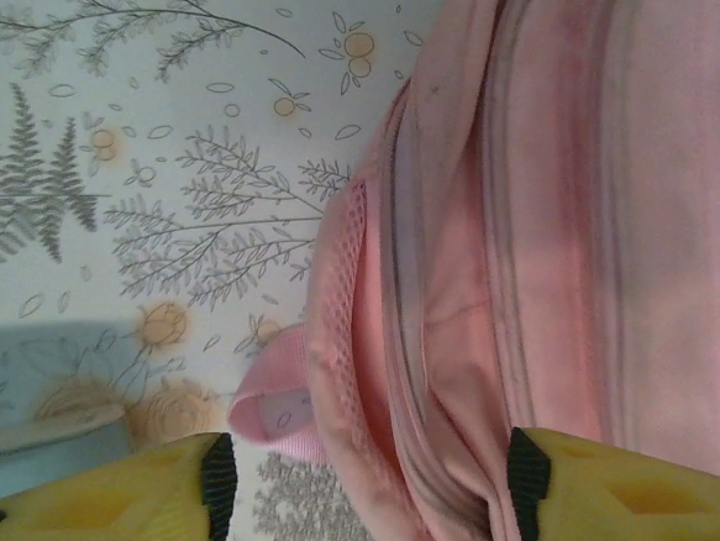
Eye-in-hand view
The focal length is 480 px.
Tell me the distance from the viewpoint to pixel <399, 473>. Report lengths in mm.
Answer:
153
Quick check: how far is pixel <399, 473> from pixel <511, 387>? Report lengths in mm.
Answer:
46
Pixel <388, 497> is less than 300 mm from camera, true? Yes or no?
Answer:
Yes
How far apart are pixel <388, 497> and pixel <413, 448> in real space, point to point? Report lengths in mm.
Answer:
22
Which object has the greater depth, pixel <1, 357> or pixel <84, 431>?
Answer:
pixel <1, 357>
